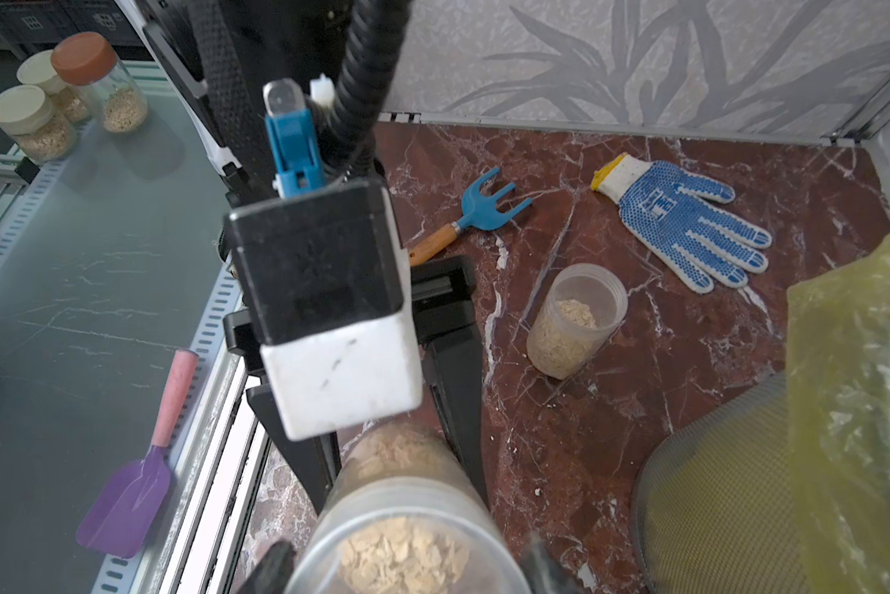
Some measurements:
(1) Grasp planning: width of the slim jar at pixel (86,63)?
A. 7.9 cm
B. 4.4 cm
C. 14.2 cm
Solution: A.
(2) From the camera, how far is the blue fork at pixel (484,217)?
A. 52.8 cm
B. 27.3 cm
Solution: A.
